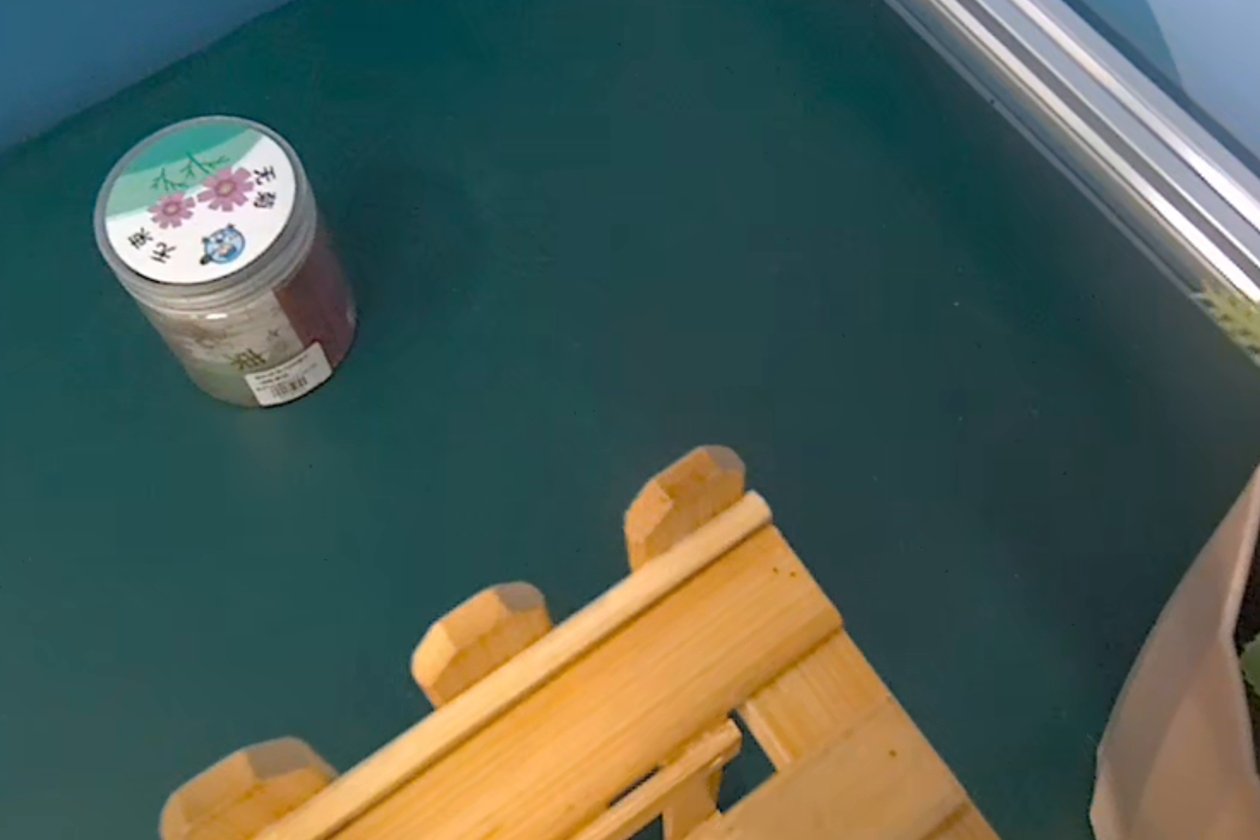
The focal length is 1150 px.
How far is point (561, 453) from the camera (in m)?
0.509
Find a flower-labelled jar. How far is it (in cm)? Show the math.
Location: (213, 244)
Endpoints: (142, 307), (318, 219)
Size in the image = sqrt((318 - 142)^2 + (307 - 219)^2) = 197 px
Actual size ≈ 7.6 cm
Distance from the camera = focal length * actual size / size in the image = 1150 * 7.6 / 197 = 44.4 cm
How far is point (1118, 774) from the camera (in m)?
0.380
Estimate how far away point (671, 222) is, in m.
0.561
